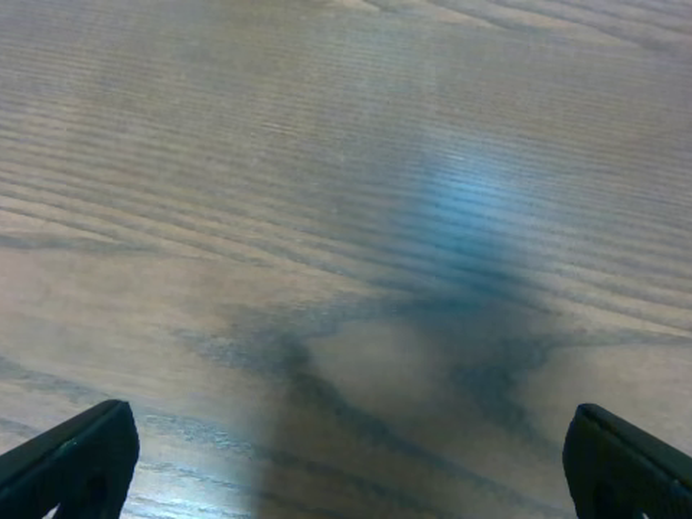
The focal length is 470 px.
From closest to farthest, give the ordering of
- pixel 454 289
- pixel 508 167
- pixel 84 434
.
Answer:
1. pixel 84 434
2. pixel 454 289
3. pixel 508 167

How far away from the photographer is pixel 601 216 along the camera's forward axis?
22.8cm

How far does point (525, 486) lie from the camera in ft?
0.584

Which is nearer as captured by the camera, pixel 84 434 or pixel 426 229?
pixel 84 434

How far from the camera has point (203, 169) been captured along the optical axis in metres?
0.234

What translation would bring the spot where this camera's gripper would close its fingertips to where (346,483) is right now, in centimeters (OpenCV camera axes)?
(0.1, 5.1, 8.2)

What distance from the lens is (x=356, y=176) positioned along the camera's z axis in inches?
9.24

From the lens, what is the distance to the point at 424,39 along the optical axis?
27.6 centimetres

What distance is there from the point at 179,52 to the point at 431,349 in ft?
0.709

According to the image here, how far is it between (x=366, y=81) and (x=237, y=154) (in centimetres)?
8.5

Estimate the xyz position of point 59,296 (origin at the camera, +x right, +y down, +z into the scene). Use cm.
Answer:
(-12.6, 1.6, 20.5)

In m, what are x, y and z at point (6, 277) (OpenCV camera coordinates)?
(-0.152, 0.008, 0.208)

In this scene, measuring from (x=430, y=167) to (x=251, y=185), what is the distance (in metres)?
0.090

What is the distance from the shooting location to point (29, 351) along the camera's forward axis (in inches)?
7.67

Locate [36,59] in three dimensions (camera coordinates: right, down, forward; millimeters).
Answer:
(-175, -113, 262)

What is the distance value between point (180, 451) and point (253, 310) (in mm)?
62

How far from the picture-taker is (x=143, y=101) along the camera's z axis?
0.251m

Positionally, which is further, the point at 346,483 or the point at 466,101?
the point at 466,101

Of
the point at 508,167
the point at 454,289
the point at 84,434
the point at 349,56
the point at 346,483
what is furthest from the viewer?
the point at 349,56

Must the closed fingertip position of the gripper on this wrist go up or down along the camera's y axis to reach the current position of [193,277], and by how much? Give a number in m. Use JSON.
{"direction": "up", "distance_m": 0.026}

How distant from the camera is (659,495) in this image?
0.067 m

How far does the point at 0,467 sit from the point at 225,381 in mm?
129

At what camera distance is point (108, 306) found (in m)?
0.204

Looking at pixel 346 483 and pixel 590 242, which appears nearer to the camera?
pixel 346 483

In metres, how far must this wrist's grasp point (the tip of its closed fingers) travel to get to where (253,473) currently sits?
0.101

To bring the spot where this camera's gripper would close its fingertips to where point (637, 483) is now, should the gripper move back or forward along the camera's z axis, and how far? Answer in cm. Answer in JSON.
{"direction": "back", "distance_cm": 2.3}
